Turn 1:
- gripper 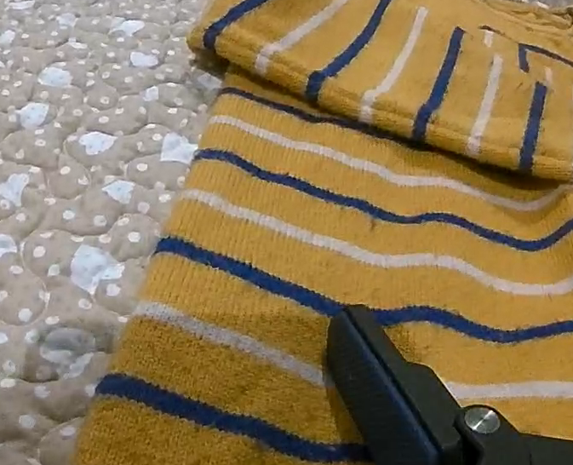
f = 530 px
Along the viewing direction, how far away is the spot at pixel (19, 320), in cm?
Roughly 10.5 centimeters.
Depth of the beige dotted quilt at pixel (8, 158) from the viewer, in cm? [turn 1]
Roughly 14.3 centimeters.
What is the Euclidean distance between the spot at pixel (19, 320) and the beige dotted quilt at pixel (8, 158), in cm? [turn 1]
Roughly 6.3 centimeters.
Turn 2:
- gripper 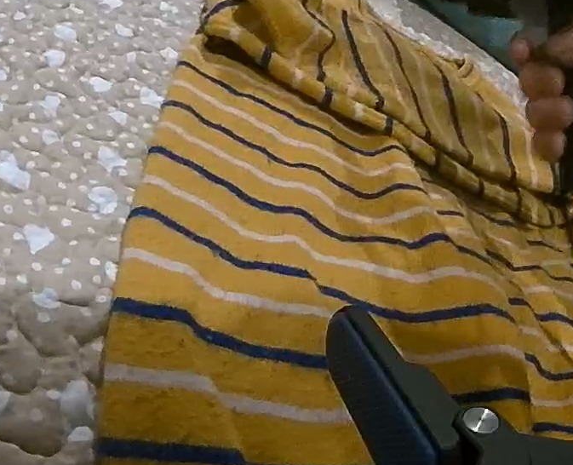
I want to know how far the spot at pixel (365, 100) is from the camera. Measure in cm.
Roughly 32.3 centimeters.
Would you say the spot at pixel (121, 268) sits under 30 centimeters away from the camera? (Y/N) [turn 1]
Y.
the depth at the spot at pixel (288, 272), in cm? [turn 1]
Roughly 13.2 centimeters.
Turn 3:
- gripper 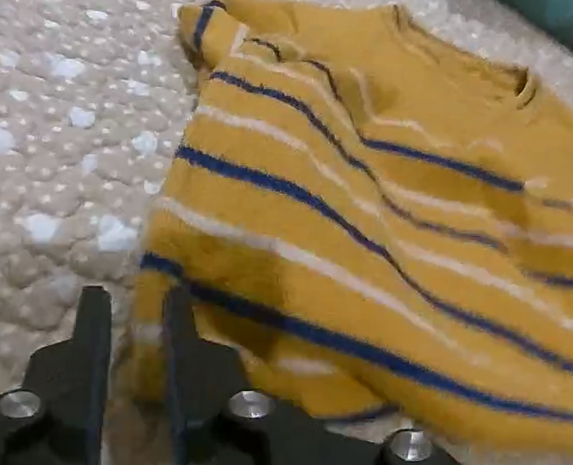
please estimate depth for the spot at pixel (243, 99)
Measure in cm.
Roughly 18.9 centimeters.
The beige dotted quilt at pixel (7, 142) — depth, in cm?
Roughly 18.6 centimeters.
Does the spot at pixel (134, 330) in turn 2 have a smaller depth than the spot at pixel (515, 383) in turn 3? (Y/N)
Y.
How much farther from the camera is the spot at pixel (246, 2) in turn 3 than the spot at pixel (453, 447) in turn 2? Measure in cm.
21.0 centimeters.
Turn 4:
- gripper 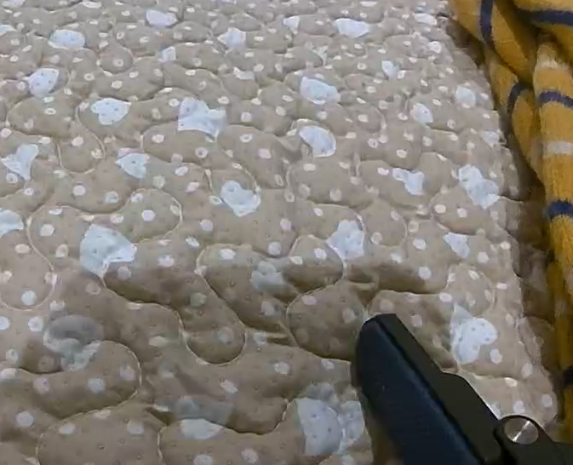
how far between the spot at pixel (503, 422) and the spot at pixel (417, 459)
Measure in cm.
Roughly 1.7 centimeters.
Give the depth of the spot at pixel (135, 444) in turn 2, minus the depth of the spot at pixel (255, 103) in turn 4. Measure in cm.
-3.4 centimeters.
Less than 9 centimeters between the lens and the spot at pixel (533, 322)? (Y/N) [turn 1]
N.
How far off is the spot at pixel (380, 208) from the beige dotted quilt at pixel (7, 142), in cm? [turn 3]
Roughly 15.2 centimeters.
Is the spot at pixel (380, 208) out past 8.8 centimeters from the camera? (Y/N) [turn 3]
Y.
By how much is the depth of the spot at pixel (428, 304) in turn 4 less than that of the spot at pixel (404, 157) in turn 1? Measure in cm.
5.5 centimeters.
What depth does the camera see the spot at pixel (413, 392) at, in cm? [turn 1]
Roughly 8.9 centimeters.
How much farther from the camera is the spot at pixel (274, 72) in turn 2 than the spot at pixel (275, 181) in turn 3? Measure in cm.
13.6 centimeters.
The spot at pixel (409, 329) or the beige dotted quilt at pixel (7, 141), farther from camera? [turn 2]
The spot at pixel (409, 329).
